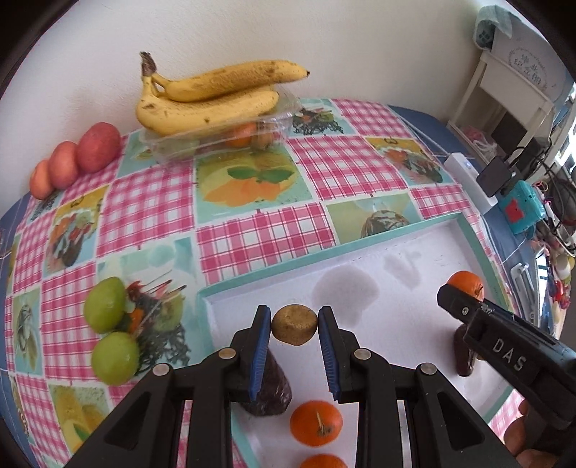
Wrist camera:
measured depth of the dark brown fruit @ [268, 392] (cm) ... 11
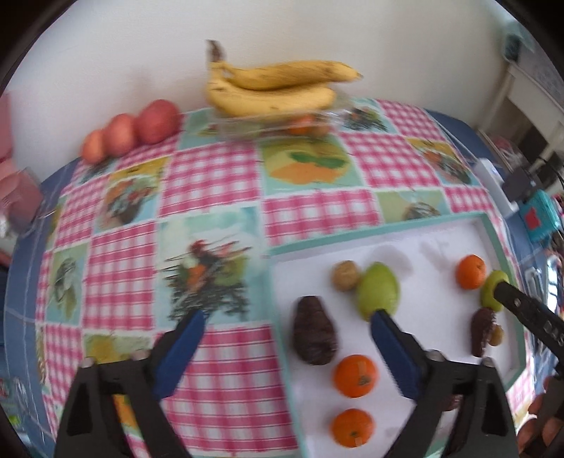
measured depth of the point at [241, 328] (cm) ... 18
